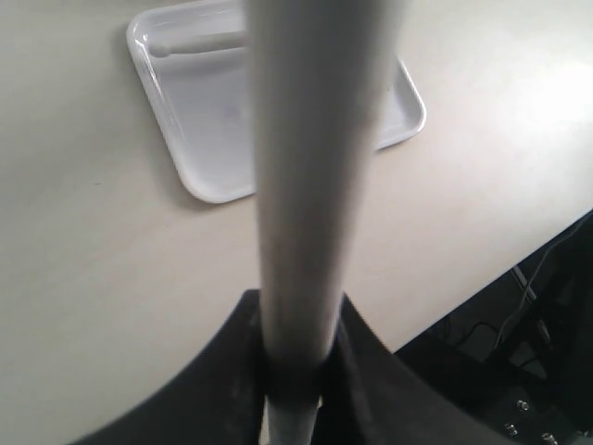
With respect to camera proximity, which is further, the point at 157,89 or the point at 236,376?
the point at 157,89

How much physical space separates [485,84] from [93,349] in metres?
0.47

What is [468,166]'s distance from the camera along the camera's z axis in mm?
479

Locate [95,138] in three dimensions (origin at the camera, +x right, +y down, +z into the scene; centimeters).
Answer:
(-17.0, -5.4, 39.2)

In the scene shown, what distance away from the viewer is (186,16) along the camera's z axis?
438mm

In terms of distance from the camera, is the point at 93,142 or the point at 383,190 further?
the point at 383,190

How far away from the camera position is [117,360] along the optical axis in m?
0.35

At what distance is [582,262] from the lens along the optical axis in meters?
0.49

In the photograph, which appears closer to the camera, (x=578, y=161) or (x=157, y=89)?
(x=157, y=89)

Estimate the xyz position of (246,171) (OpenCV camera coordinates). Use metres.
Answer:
(-0.044, -0.027, 0.416)

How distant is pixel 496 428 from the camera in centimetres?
37.9

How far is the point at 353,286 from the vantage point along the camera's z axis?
0.41 metres

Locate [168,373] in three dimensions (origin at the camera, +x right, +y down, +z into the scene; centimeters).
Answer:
(-9.9, 13.3, 35.8)

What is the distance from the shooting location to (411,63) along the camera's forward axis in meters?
0.49

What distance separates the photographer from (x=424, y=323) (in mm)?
422

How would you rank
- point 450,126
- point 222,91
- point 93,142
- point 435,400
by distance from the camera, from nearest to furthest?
point 435,400, point 93,142, point 222,91, point 450,126

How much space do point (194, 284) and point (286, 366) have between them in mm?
303

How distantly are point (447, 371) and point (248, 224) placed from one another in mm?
236

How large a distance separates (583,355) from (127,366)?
0.44 meters

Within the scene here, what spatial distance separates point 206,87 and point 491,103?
31.0cm

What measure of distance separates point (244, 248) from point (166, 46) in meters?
0.20

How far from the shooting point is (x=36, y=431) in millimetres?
327

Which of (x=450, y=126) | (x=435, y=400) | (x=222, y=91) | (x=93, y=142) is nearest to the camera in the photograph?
(x=435, y=400)
